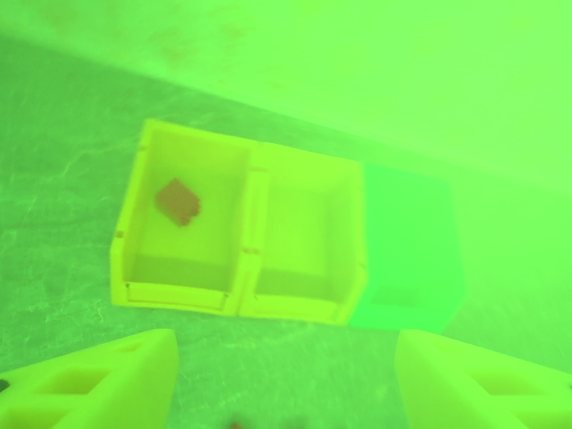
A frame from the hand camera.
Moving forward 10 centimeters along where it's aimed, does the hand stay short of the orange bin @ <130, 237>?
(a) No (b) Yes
b
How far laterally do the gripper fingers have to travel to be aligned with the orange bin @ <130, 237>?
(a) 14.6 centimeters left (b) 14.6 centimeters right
a
